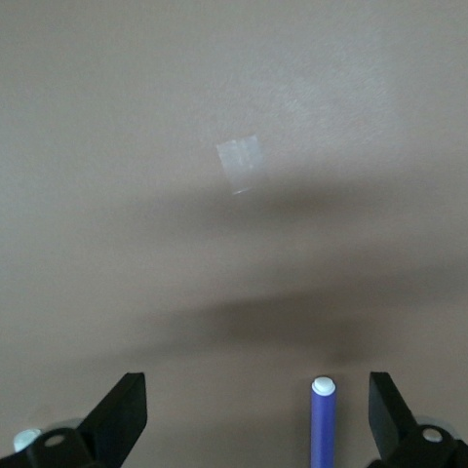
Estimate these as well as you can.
Q: fingertips to the small pale scrap @ (x=241, y=155), forward component along the tool axis only? [cm]
A: 6.5
Q: Which side of the fingers is the small pale scrap @ (x=241, y=155) on, and how far over? [cm] Use signs: + is right.
A: -1.3
